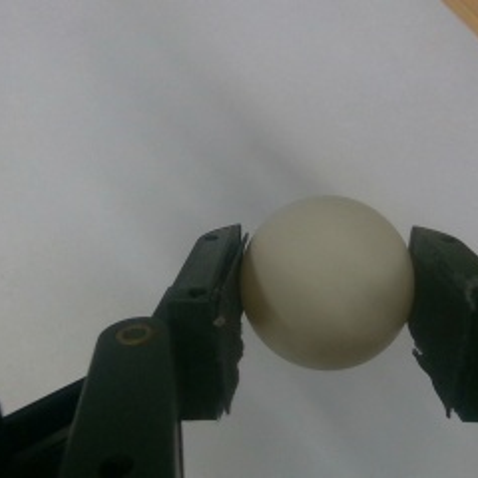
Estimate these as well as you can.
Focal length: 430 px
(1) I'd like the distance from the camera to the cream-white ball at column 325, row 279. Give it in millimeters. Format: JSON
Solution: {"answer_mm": 86}
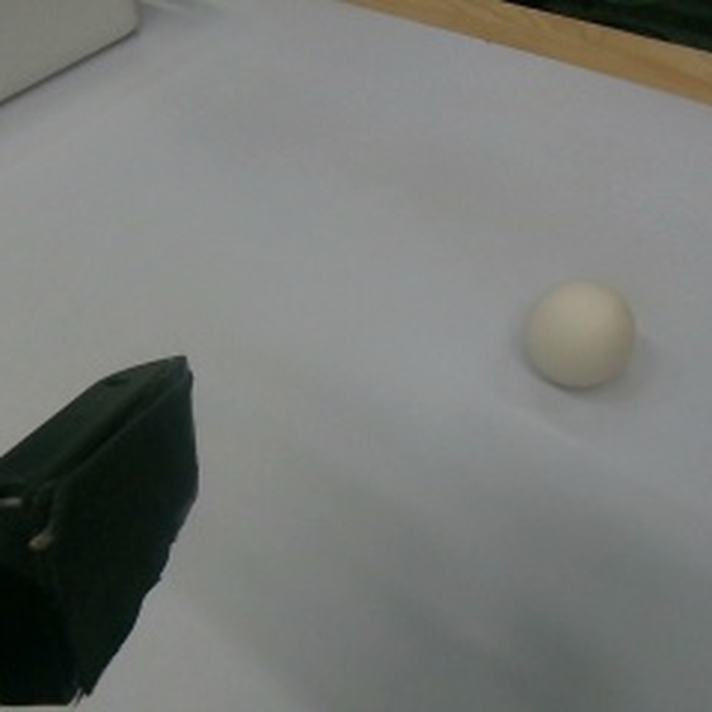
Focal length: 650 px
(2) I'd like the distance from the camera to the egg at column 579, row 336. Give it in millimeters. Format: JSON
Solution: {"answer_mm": 227}
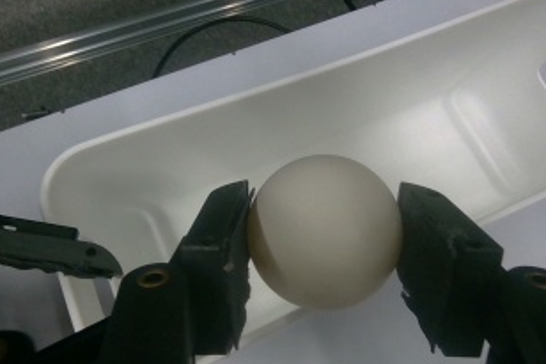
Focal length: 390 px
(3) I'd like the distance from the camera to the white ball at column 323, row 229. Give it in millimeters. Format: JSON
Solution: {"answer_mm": 86}
